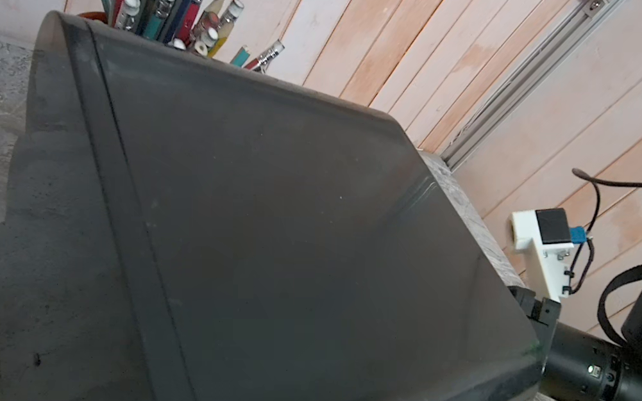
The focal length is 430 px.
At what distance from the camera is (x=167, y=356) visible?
0.300ft

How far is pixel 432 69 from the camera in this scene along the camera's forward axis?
686mm

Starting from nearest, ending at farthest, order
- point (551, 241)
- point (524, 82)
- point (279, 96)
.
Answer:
point (279, 96) < point (551, 241) < point (524, 82)

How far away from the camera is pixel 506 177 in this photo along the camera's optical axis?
0.804m

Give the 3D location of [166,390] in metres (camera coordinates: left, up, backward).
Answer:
(0.031, -0.036, -0.087)

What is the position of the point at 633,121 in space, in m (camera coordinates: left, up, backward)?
(-0.496, 0.117, -0.661)

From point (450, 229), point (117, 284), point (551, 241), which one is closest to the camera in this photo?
point (117, 284)

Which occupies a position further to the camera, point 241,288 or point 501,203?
point 501,203

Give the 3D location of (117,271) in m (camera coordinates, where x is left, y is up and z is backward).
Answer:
(0.047, -0.016, -0.102)

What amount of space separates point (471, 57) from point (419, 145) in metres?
0.177

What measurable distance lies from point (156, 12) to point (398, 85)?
51.0 cm

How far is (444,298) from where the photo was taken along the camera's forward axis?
17.8 cm

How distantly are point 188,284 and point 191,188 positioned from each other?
34 millimetres

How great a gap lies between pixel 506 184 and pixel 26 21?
0.742m

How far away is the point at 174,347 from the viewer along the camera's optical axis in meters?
0.094

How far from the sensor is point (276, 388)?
10.0cm

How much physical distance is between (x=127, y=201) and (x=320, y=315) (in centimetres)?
6.0

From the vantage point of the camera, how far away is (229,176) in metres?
0.146

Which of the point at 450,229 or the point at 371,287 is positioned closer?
the point at 371,287

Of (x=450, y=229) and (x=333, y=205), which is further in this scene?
(x=450, y=229)

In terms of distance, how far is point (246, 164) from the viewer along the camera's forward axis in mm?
156

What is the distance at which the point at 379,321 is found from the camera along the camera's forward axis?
143 millimetres

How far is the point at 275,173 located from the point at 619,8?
77.6 cm
